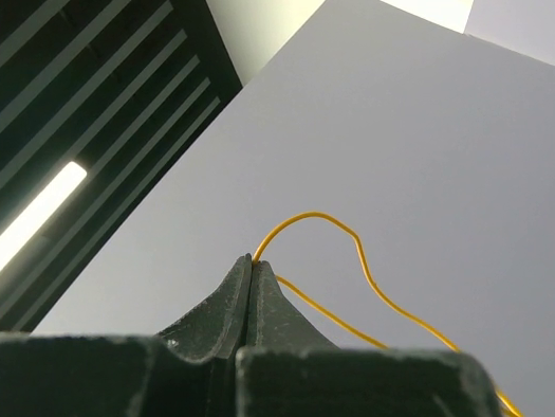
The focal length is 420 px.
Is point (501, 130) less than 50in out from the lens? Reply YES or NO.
YES.
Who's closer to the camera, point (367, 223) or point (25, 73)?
point (367, 223)
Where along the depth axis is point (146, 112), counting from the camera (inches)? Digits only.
71.7
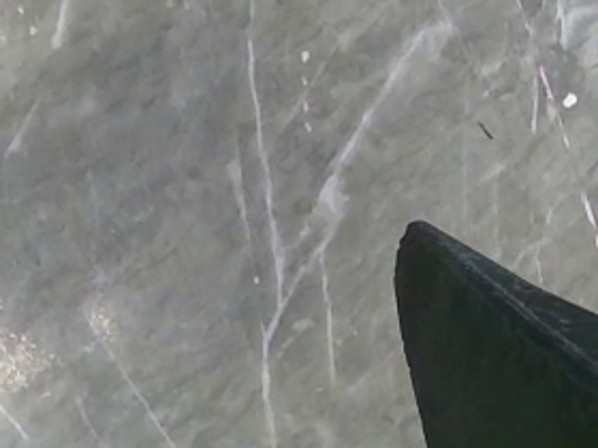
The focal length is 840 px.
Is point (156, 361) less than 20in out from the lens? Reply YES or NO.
YES.
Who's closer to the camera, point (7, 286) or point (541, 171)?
point (7, 286)
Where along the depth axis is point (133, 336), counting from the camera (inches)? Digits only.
13.5
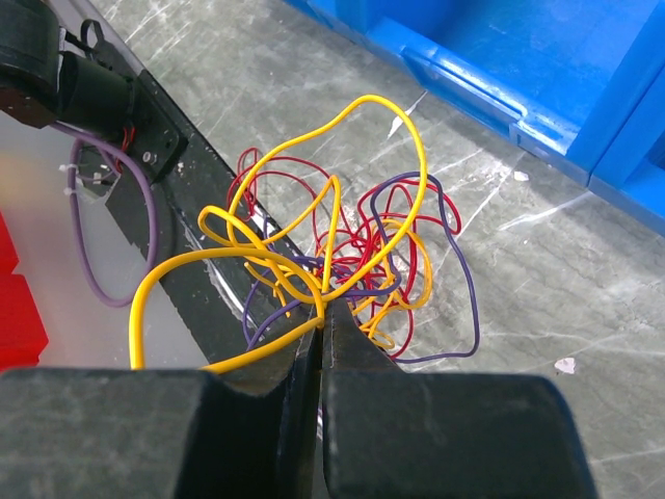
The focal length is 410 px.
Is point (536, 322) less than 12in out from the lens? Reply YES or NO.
YES.
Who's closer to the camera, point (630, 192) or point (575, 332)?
point (630, 192)
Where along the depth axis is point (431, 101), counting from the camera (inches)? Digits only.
10.5
